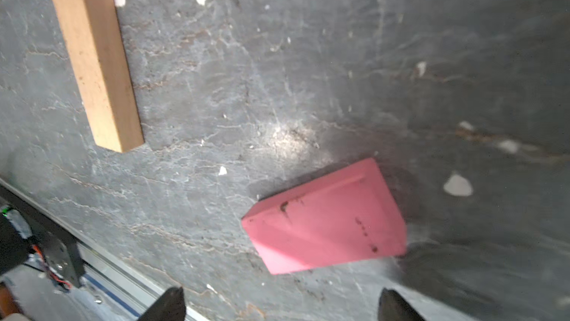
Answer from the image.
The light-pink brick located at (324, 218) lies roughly 3 centimeters from the fingertips.
